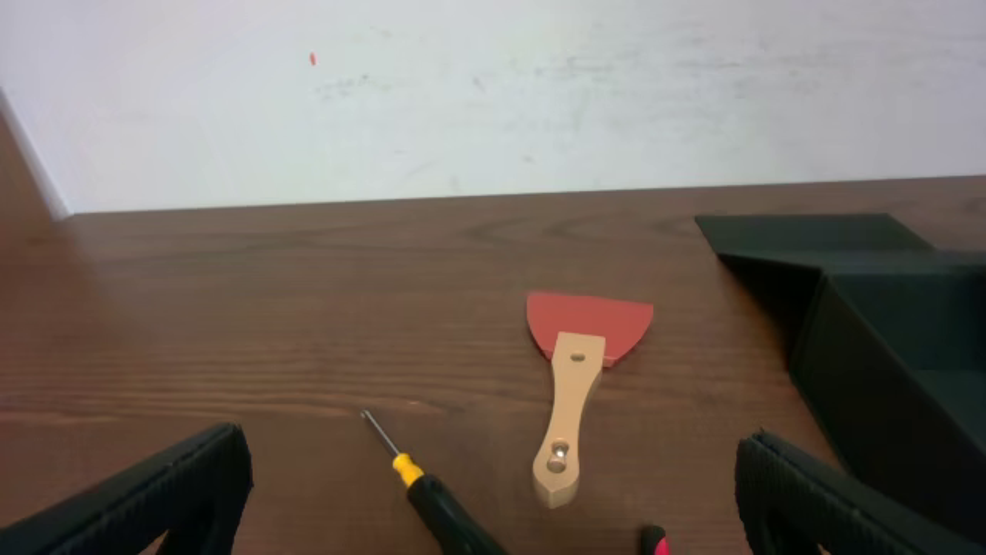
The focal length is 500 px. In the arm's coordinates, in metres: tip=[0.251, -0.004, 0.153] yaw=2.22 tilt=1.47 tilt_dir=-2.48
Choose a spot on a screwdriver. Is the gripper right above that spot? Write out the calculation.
Screwdriver: at (436, 495)
Going straight down, the gripper lands: below the picture
Error right in the picture ~ -0.037 m
Error up in the picture ~ 0.095 m
Picture right, in the arm's axes = (cos(yaw), sin(yaw)) = (cos(2.22), sin(2.22)) = (-0.605, 0.797)
Picture up, in the arm's axes = (-sin(yaw), cos(yaw)) = (-0.797, -0.605)
Move = error right * picture right + error up * picture up = -0.037 * (-0.605, 0.797) + 0.095 * (-0.797, -0.605) = (-0.053, -0.087) m
Target = tip + move = (0.251, -0.004) + (-0.053, -0.087) = (0.198, -0.091) m
Distance to move = sqrt((-0.053)**2 + (-0.087)**2) = 0.102 m
Lined up (within 0.02 m)? 0.102 >= 0.02, so no
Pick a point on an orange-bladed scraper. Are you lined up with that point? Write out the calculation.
Orange-bladed scraper: at (587, 329)
Going straight down, the gripper lands: below the picture
Error right in the picture ~ 0.058 m
Error up in the picture ~ 0.227 m
Picture right, in the arm's axes = (cos(yaw), sin(yaw)) = (cos(2.22), sin(2.22)) = (-0.605, 0.797)
Picture up, in the arm's axes = (-sin(yaw), cos(yaw)) = (-0.797, -0.605)
Move = error right * picture right + error up * picture up = 0.058 * (-0.605, 0.797) + 0.227 * (-0.797, -0.605) = (-0.216, -0.091) m
Target = tip + move = (0.251, -0.004) + (-0.216, -0.091) = (0.035, -0.095) m
Distance to move = sqrt((-0.216)**2 + (-0.091)**2) = 0.234 m
Lined up (within 0.02 m)? 0.234 >= 0.02, so no
